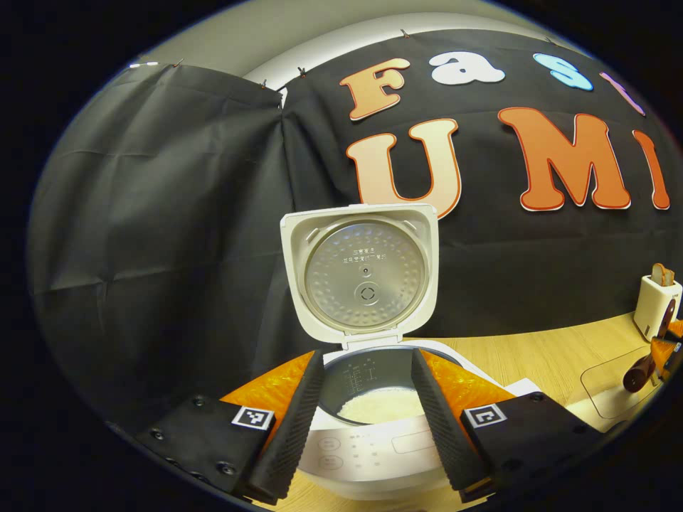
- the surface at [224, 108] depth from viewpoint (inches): 25
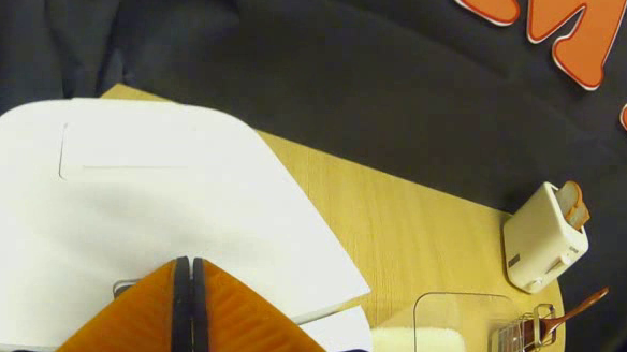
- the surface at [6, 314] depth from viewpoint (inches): 4
